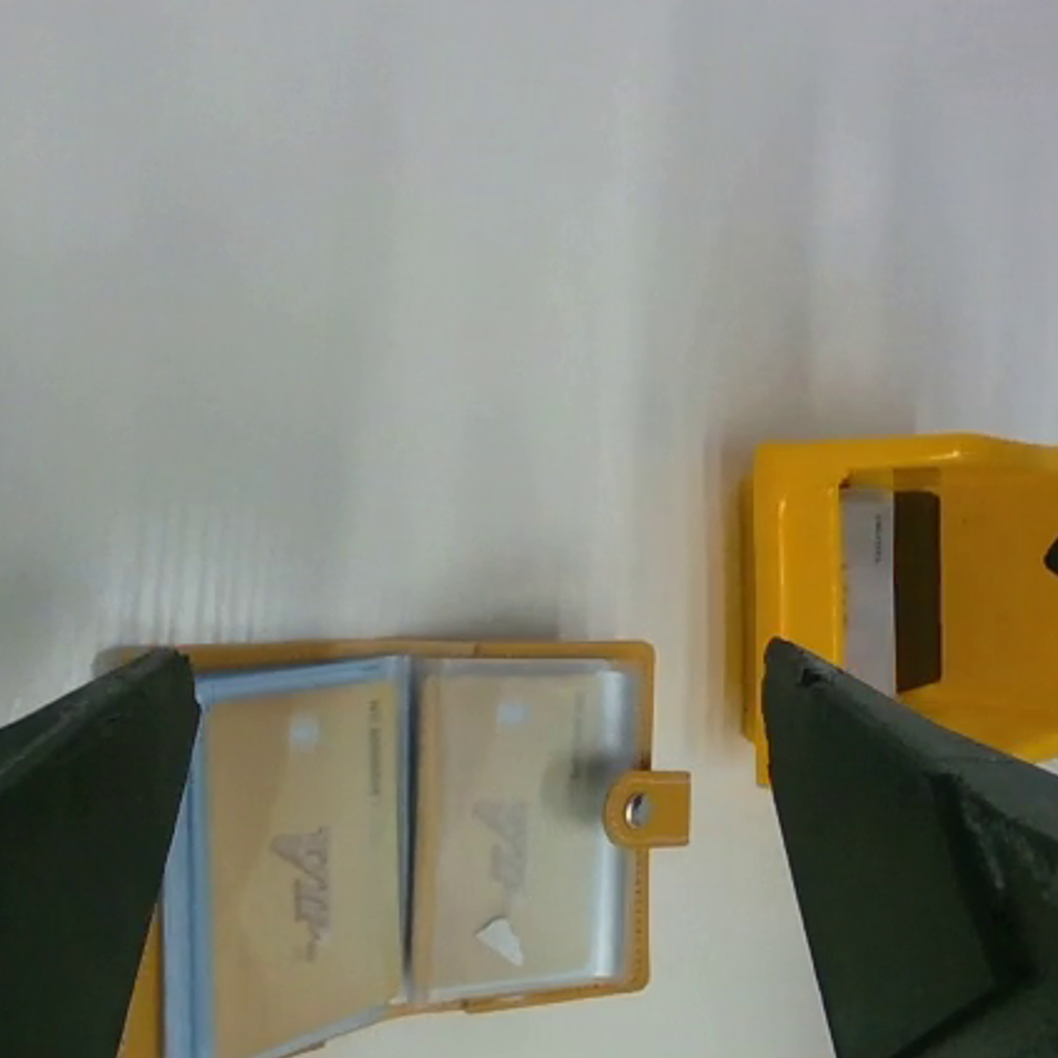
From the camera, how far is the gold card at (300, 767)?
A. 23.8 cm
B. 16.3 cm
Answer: A
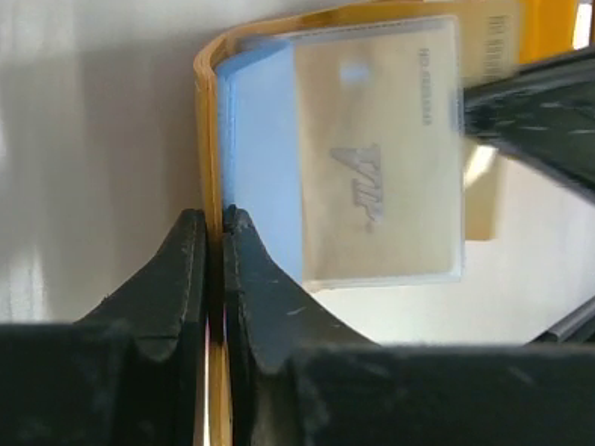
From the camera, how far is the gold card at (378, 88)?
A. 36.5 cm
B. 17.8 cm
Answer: B
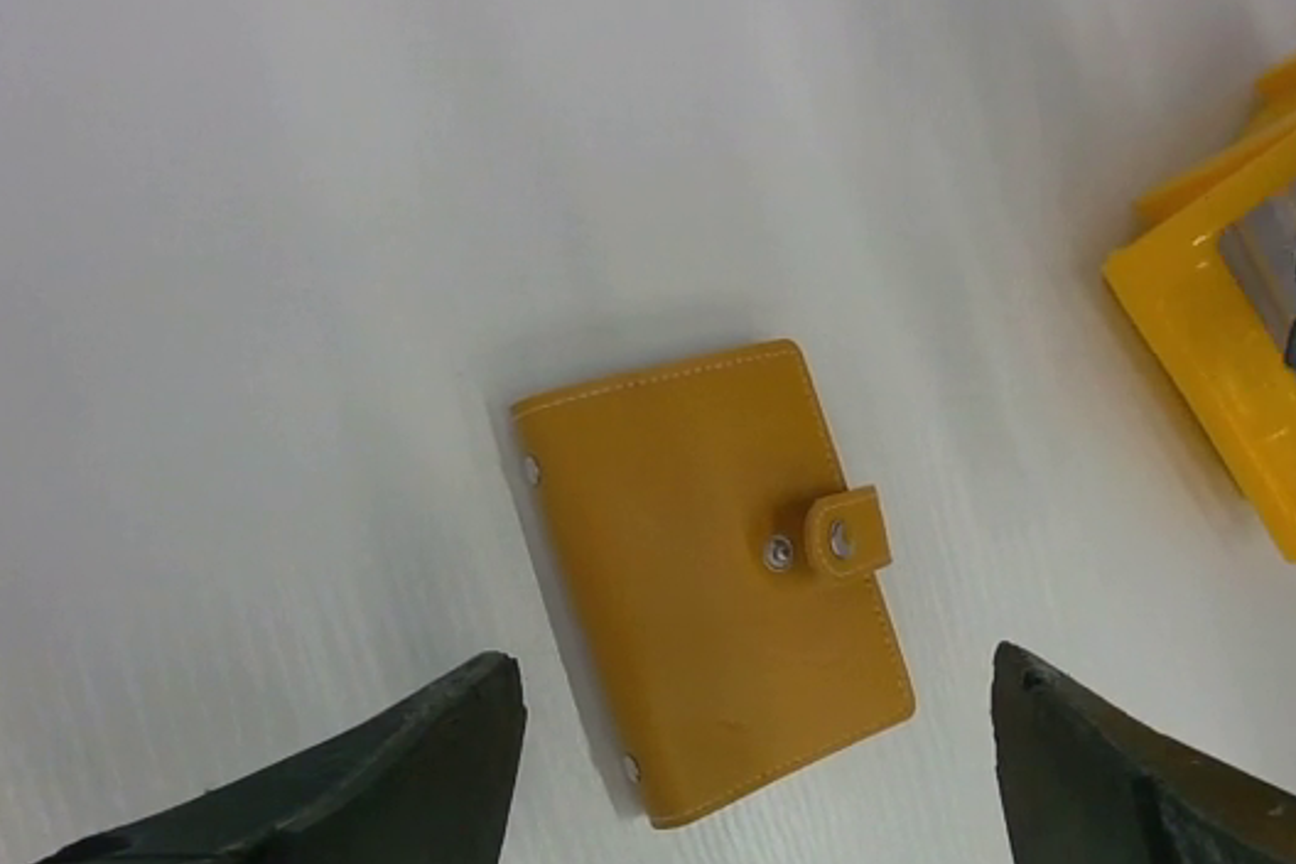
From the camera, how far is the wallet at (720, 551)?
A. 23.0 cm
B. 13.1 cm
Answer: A
